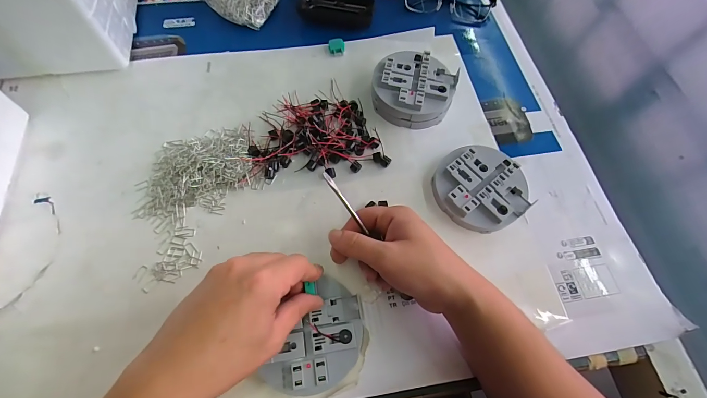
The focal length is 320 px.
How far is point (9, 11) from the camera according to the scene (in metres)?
0.346

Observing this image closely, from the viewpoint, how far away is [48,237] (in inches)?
13.02

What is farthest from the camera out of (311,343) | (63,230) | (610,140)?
(610,140)

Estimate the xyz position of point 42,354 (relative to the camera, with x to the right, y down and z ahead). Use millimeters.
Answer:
(-282, 142, 286)

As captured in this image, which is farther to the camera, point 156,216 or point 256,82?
point 256,82

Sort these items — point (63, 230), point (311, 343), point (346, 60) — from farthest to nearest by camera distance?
point (346, 60)
point (63, 230)
point (311, 343)

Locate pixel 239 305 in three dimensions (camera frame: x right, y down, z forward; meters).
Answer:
(-0.074, 0.070, 0.206)

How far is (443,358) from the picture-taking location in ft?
0.974

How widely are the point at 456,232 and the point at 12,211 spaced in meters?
0.483

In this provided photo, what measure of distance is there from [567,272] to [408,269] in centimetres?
20.0

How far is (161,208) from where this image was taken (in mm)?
350

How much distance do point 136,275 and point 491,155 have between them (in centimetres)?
40.5

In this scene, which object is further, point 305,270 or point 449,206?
point 449,206

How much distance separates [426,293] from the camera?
0.252 m

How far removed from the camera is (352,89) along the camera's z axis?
1.394ft

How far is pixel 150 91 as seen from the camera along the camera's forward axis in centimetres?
42.0

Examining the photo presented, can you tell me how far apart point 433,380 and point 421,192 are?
0.630ft

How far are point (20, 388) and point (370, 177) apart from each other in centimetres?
38.0

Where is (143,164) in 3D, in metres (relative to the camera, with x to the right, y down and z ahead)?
(-0.247, -0.041, 0.373)

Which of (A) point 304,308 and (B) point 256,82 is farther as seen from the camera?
(B) point 256,82

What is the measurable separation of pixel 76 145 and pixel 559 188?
577 mm

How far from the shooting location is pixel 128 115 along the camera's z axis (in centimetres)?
40.3

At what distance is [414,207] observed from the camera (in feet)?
1.193
